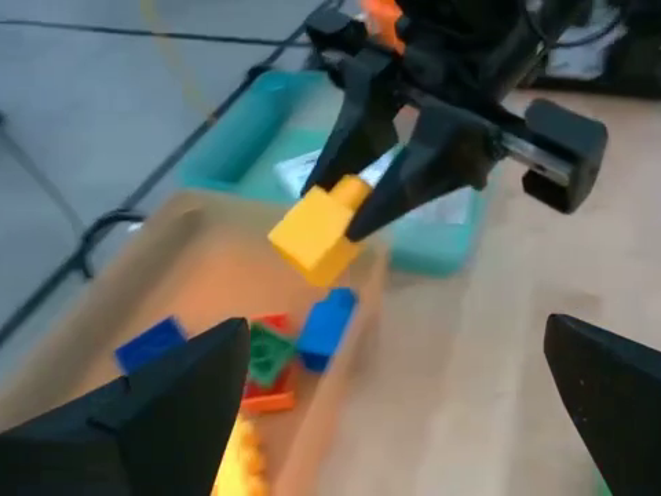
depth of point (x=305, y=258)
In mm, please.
~220 mm
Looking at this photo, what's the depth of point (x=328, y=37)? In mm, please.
~248 mm
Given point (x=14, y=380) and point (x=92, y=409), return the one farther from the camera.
Point (x=14, y=380)
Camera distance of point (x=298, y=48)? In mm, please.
~2584 mm
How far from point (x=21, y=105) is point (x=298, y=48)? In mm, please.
~1563 mm
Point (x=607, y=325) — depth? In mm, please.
~303 mm
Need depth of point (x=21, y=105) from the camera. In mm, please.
~2538 mm
